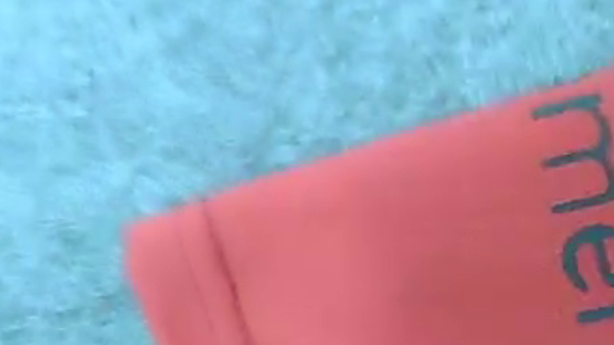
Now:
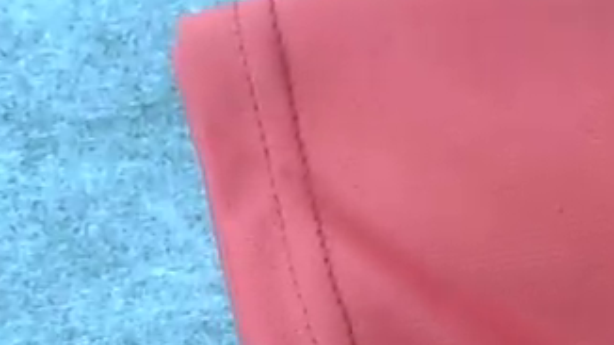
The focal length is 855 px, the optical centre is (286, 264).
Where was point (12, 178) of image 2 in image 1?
out of view
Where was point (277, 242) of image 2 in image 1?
out of view
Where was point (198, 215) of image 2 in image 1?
out of view
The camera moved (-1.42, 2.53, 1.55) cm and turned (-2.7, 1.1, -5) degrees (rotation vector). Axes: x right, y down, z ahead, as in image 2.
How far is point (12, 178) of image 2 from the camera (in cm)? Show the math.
Match in image 1: out of view, so can't triangulate
Depth ≈ 17.2 cm
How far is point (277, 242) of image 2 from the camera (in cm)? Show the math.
Match in image 1: out of view, so can't triangulate
Depth ≈ 14.8 cm
